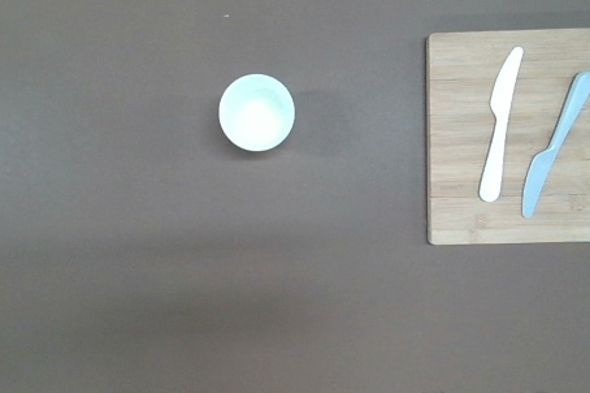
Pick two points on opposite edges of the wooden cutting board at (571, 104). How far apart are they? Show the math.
True span ≈ 23.9 cm
Edge pixels: (570, 29), (575, 240)
Span in pixels = √((575 - 570)² + (240 - 29)²) = 211 px
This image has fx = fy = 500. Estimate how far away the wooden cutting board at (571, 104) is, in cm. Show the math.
Depth = focal length × true span / span in pixels = 500 × 23.9 / 211 = 56.6 cm
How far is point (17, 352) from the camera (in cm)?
62.2
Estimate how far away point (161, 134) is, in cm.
59.3
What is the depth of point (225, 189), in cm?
59.8
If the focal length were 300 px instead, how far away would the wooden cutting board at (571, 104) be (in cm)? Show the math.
Depth = focal length × true span / span in pixels = 300 × 23.9 / 211 = 34.0 cm
